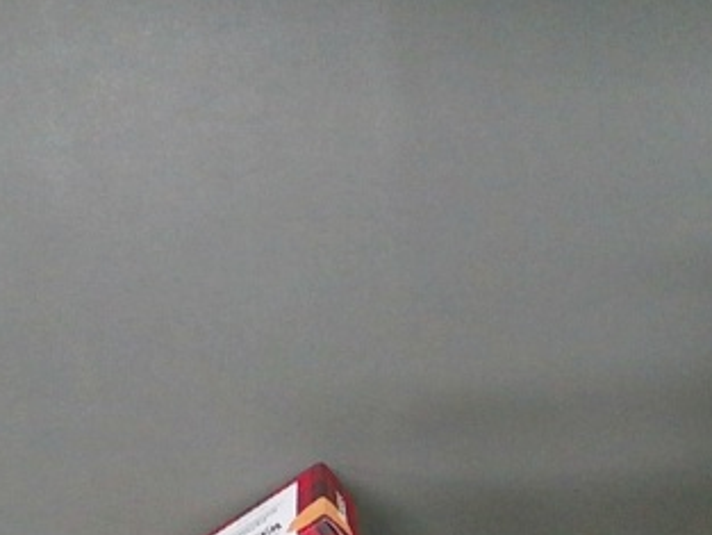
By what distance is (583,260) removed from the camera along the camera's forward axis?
555 millimetres

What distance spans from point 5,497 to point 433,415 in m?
0.282

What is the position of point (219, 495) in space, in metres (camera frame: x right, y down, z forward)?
(-0.088, 0.147, 0.555)

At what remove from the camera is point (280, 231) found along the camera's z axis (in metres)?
0.544

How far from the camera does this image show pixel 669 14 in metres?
0.546

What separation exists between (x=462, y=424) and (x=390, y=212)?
141mm

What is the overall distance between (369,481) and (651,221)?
23.7 centimetres

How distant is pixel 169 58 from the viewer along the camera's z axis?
1.745 ft

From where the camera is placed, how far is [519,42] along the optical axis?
1.780 feet

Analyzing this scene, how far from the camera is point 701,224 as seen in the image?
1.829 feet

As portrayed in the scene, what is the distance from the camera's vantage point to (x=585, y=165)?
1.807 ft

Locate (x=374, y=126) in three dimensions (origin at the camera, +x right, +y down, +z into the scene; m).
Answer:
(0.010, -0.084, 0.542)

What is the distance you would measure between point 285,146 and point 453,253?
4.80 inches

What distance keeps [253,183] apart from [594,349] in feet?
0.773

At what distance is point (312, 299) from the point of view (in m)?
0.549

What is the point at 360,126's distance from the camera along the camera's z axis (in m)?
0.541

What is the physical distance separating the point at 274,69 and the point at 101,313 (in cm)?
18.3

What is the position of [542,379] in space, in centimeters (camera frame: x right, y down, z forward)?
(11.6, 7.1, 56.1)
